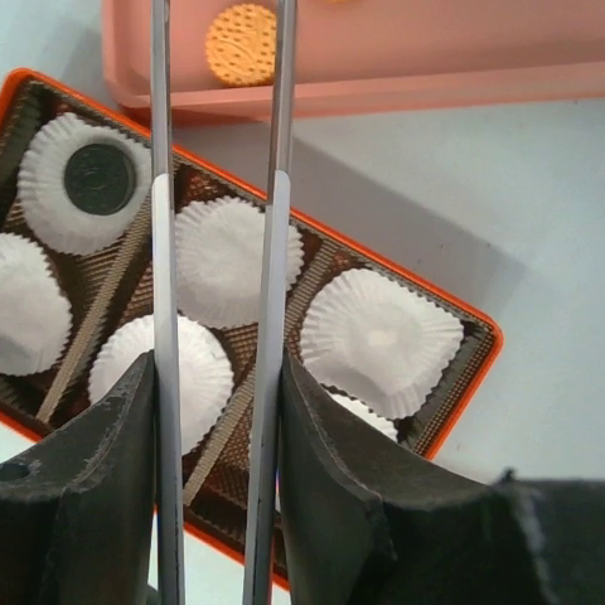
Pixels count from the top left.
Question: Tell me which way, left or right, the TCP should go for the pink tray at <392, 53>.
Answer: Right

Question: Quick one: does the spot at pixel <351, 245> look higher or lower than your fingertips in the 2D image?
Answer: Higher

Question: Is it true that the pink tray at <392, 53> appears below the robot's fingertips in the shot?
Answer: No

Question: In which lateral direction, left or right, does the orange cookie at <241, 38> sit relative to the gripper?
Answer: Right

